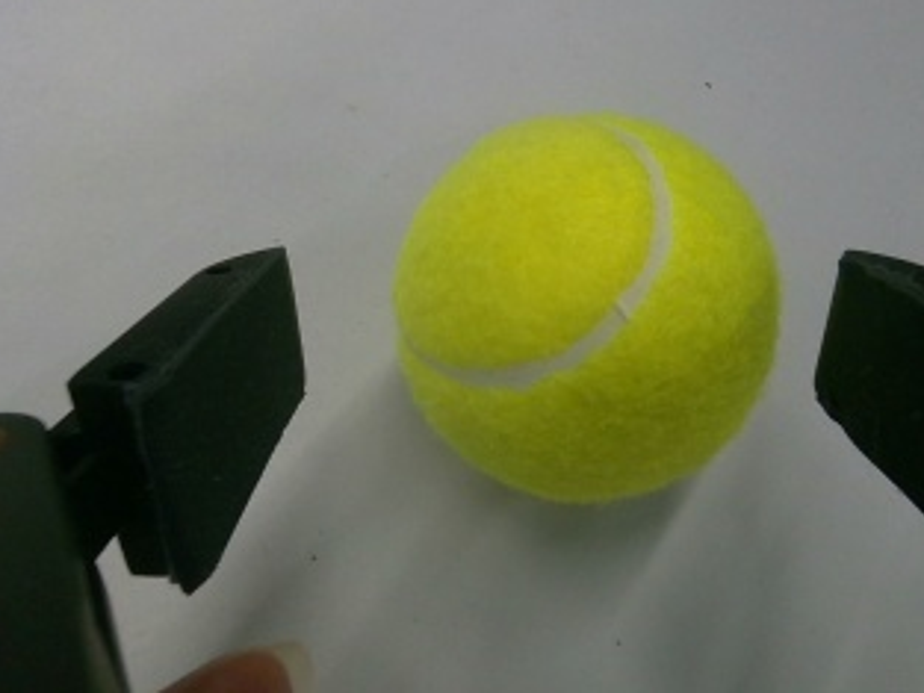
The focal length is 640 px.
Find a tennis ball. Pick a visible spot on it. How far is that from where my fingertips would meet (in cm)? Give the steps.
Where the fingertips would meet: pixel (547, 311), depth ≈ 10.8 cm
Tennis ball: pixel (585, 284), depth ≈ 8.4 cm
Forward = object depth - fingertip depth = 8.4 - 10.8 = -2.4 cm
Right of the fingertips ≈ 0.4 cm
Down from the fingertips ≈ -0.3 cm
Straight-line distance = √(forward² + right² + down²) = √((-2.4)² + 0.4² + (-0.3)²) = 2.5 cm
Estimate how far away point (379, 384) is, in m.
0.138
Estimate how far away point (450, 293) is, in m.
0.090
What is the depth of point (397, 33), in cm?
17.9
